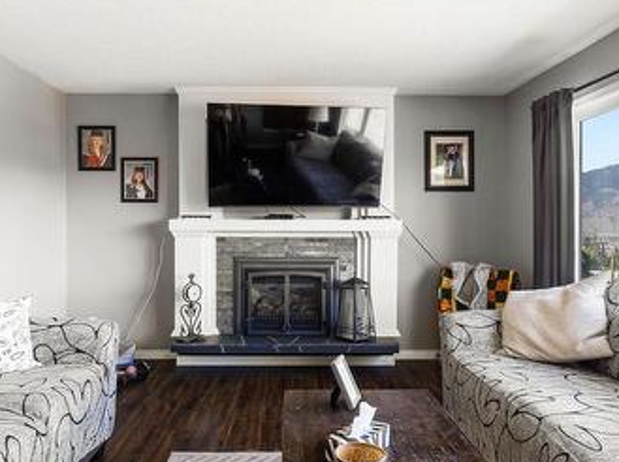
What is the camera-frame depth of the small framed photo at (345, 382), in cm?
192.7
